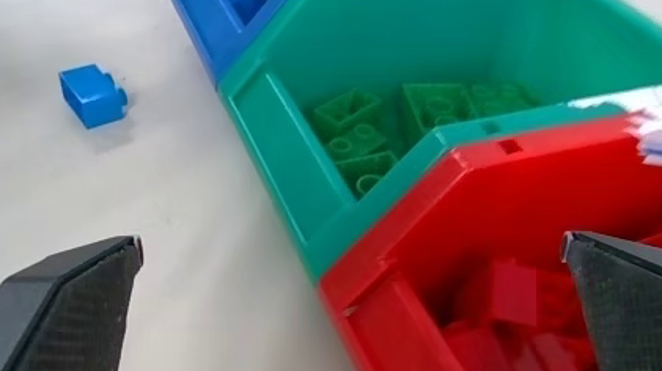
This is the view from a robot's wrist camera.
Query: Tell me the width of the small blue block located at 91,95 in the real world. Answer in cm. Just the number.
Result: 2.5
